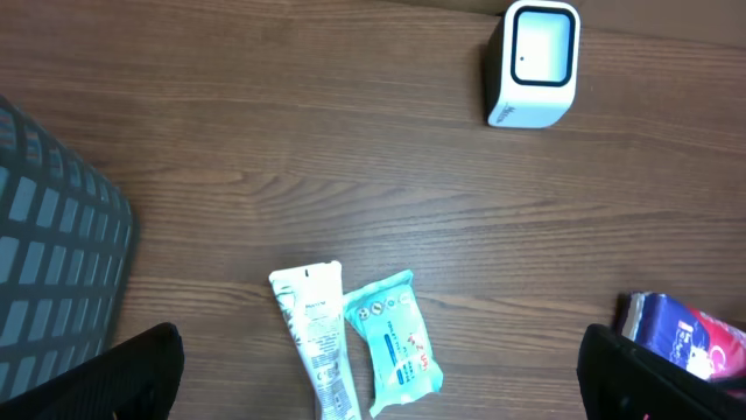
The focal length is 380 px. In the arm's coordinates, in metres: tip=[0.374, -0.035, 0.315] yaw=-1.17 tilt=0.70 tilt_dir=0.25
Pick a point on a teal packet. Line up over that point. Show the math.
Teal packet: at (381, 309)
Going straight down, the gripper lands at: (337, 313)
Error right in the picture ≈ 0.046 m
Error up in the picture ≈ 0.003 m
Picture right, in the arm's axes = (cos(yaw), sin(yaw)) = (cos(-1.17), sin(-1.17)) = (0.390, -0.921)
Picture up, in the arm's axes = (-sin(yaw), cos(yaw)) = (0.921, 0.390)
Move = error right × picture right + error up × picture up = 0.046 × (0.390, -0.921) + 0.003 × (0.921, 0.390) = (0.021, -0.041) m
Goal = tip + move = (0.374, -0.035) + (0.021, -0.041) = (0.395, -0.076) m
Length of the move = √(0.021² + (-0.041)²) = 0.046 m
Lined up before moving (within 0.02 m)? 0.046 ≥ 0.02, so no
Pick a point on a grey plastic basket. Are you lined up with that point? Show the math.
Grey plastic basket: at (68, 226)
Going straight down, the gripper lands at: (337, 313)
Error right in the picture ≈ -0.196 m
Error up in the picture ≈ 0.060 m
Picture right, in the arm's axes = (cos(yaw), sin(yaw)) = (cos(-1.17), sin(-1.17)) = (0.390, -0.921)
Picture up, in the arm's axes = (-sin(yaw), cos(yaw)) = (0.921, 0.390)
Move = error right × picture right + error up × picture up = -0.196 × (0.390, -0.921) + 0.060 × (0.921, 0.390) = (-0.021, 0.204) m
Goal = tip + move = (0.374, -0.035) + (-0.021, 0.204) = (0.353, 0.169) m
Length of the move = √((-0.021)² + 0.204²) = 0.205 m
Lined up (within 0.02 m)? 0.205 ≥ 0.02, so no
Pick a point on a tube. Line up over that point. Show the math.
Tube: at (307, 286)
Going straight down, the gripper lands at: (337, 313)
Error right in the picture ≈ -0.031 m
Error up in the picture ≈ 0.026 m
Picture right, in the arm's axes = (cos(yaw), sin(yaw)) = (cos(-1.17), sin(-1.17)) = (0.390, -0.921)
Picture up, in the arm's axes = (-sin(yaw), cos(yaw)) = (0.921, 0.390)
Move = error right × picture right + error up × picture up = -0.031 × (0.390, -0.921) + 0.026 × (0.921, 0.390) = (0.012, 0.039) m
Goal = tip + move = (0.374, -0.035) + (0.012, 0.039) = (0.386, 0.004) m
Length of the move = √(0.012² + 0.039²) = 0.041 m
Lined up before moving (within 0.02 m)? 0.041 ≥ 0.02, so no
